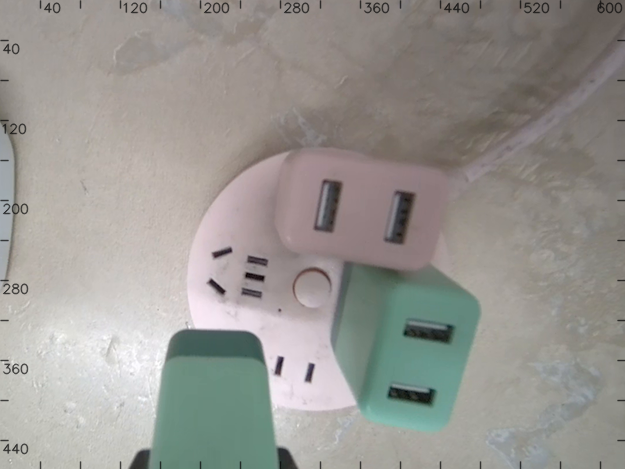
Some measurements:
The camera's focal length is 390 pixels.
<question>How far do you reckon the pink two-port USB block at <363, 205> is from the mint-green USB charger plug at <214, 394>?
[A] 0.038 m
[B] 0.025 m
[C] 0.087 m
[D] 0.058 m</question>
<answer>[D]</answer>
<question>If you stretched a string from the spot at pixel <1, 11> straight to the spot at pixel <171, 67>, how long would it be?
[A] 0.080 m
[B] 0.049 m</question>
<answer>[A]</answer>
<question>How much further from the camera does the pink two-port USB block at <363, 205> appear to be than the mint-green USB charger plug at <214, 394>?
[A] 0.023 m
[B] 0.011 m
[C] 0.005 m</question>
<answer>[A]</answer>
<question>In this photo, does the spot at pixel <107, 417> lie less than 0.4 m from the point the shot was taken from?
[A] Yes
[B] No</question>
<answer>[A]</answer>
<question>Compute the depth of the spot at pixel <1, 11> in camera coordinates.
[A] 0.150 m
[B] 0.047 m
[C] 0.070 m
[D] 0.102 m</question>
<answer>[A]</answer>
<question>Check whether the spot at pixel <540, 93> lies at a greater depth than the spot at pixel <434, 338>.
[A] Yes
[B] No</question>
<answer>[A]</answer>
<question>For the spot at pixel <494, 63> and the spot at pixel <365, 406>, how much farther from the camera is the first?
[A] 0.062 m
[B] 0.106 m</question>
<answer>[A]</answer>
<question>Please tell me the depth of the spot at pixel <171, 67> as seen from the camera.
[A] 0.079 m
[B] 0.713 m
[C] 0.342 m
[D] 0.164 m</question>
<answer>[D]</answer>
